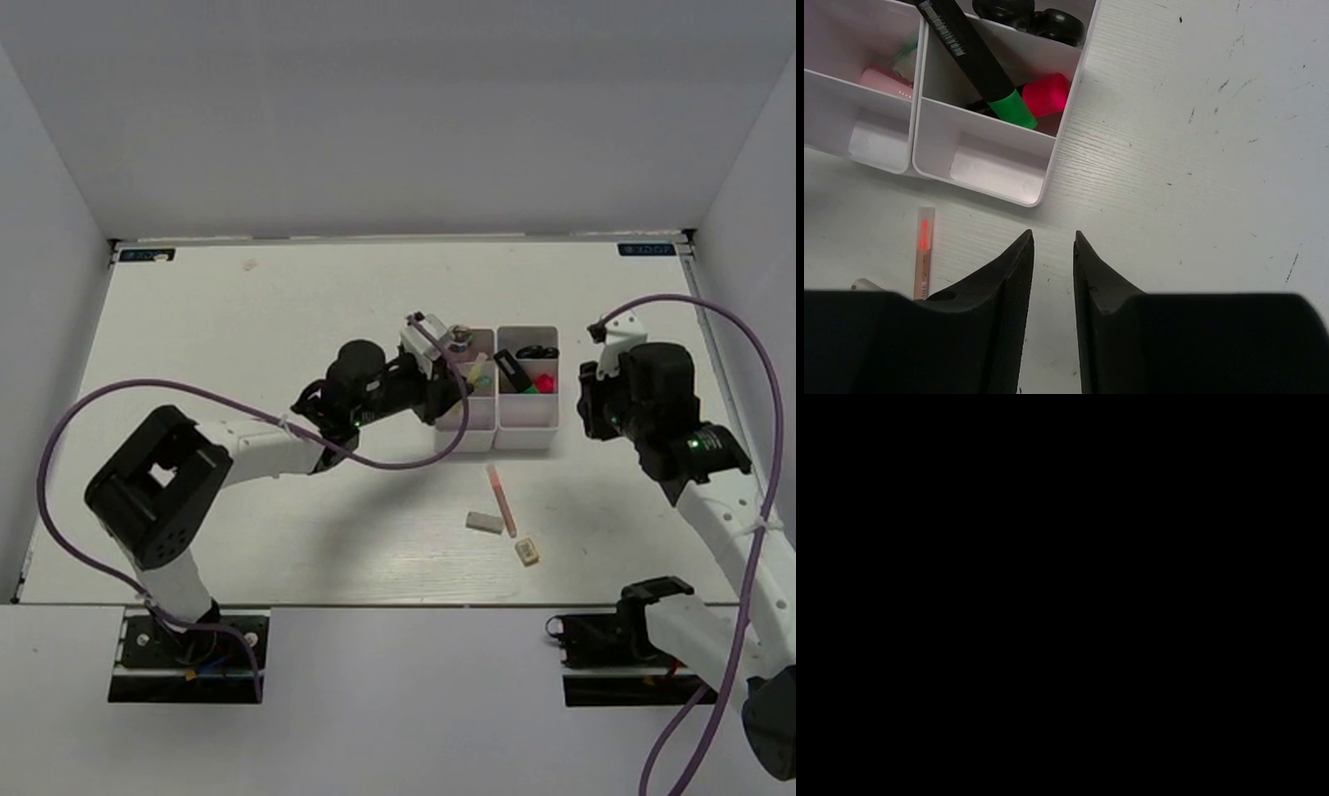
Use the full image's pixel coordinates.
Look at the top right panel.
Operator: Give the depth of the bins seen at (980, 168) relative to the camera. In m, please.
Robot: 0.294 m
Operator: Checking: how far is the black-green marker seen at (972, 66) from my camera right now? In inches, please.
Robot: 7.8 in
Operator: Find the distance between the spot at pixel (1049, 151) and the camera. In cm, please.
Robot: 25.0 cm
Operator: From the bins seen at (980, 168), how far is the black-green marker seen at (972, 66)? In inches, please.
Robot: 4.4 in
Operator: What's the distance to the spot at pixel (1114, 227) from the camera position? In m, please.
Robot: 0.300 m
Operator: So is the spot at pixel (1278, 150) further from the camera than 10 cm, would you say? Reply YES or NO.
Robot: YES
